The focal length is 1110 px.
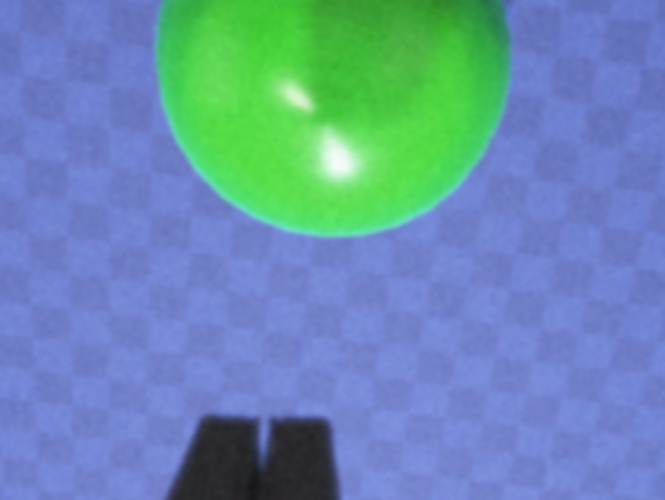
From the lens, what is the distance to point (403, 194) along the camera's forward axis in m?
0.168

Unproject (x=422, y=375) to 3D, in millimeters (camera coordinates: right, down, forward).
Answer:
(19, 27, 240)

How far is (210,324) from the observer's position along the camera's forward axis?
238 millimetres

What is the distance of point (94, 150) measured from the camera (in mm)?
222

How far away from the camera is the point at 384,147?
160mm

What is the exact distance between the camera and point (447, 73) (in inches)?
6.27

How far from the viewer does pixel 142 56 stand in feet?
0.700

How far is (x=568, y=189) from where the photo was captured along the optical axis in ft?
0.720

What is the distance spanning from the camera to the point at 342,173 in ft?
0.530

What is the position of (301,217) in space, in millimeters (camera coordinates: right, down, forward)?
(-5, -5, 171)
